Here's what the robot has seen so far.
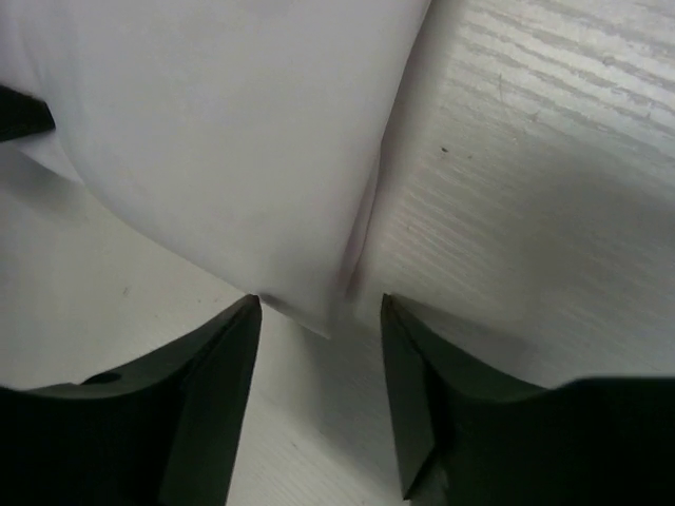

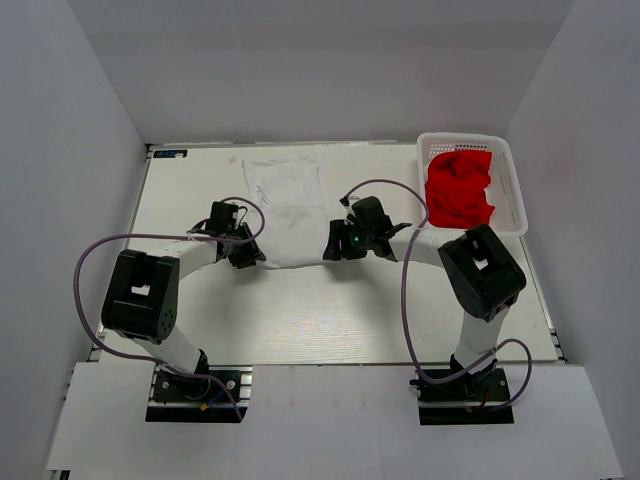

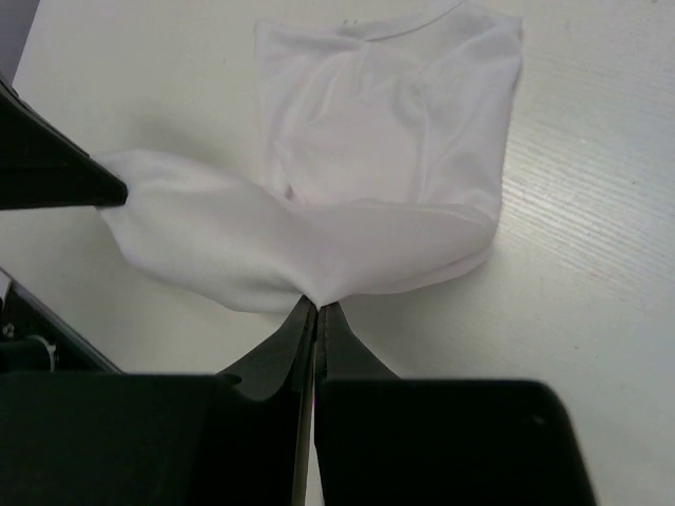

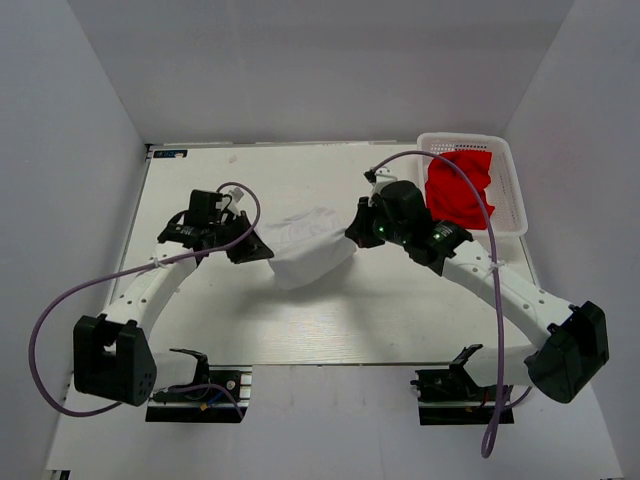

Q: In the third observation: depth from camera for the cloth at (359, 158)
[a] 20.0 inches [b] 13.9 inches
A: b
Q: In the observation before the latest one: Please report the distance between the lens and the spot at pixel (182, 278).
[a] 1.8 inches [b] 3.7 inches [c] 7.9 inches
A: c
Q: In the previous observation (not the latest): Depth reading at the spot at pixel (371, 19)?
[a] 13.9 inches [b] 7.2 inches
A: a
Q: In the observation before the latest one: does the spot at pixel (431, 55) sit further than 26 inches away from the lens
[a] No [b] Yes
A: a
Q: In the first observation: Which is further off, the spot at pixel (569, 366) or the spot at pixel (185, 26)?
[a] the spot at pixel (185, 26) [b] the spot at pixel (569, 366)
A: a
